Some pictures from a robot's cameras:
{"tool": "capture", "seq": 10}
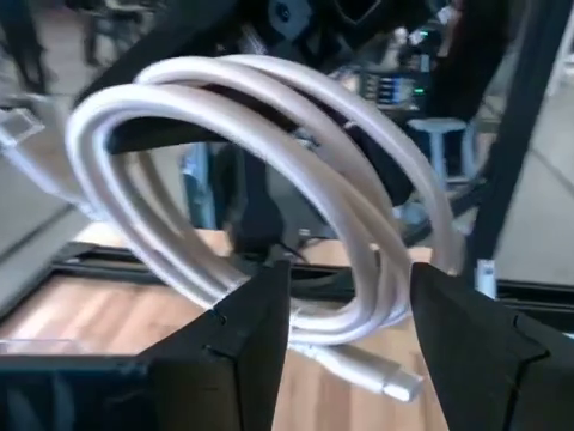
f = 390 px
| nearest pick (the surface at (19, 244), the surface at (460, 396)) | The surface at (460, 396) |
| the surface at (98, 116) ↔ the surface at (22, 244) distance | 307 cm |
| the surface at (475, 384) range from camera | 7 cm |
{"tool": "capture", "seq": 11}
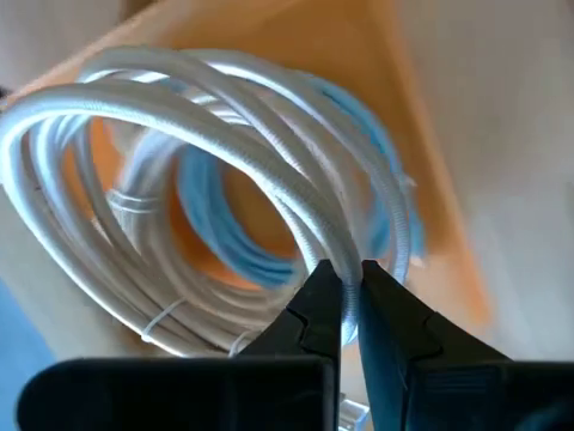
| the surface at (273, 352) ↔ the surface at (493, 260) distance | 21 cm |
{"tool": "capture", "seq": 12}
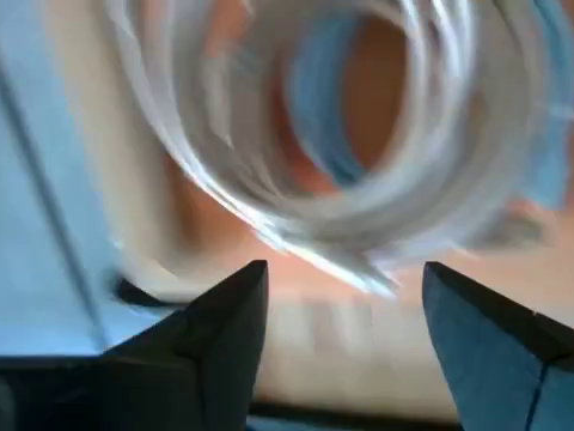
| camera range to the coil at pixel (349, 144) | 22 cm |
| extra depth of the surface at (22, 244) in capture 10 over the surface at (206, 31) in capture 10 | 253 cm |
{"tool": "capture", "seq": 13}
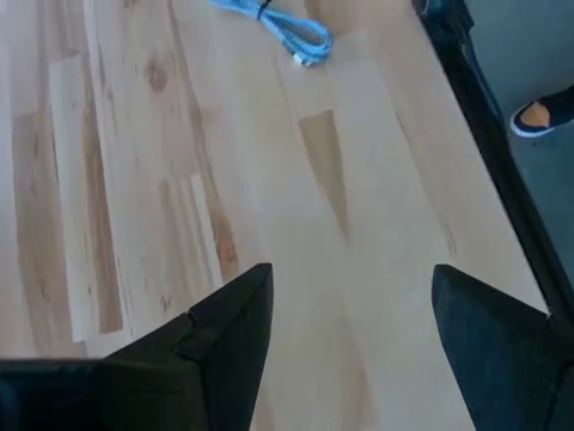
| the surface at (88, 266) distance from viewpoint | 34 cm |
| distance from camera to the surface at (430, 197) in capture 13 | 30 cm |
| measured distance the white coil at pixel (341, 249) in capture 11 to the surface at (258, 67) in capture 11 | 8 cm |
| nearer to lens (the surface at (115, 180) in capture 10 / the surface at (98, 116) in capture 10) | The surface at (98, 116) in capture 10 |
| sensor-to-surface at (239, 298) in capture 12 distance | 8 cm |
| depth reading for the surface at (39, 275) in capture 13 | 35 cm |
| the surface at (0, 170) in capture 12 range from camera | 34 cm |
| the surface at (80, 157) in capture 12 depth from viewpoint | 30 cm |
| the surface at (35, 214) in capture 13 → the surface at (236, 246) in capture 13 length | 19 cm |
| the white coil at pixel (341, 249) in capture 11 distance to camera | 9 cm |
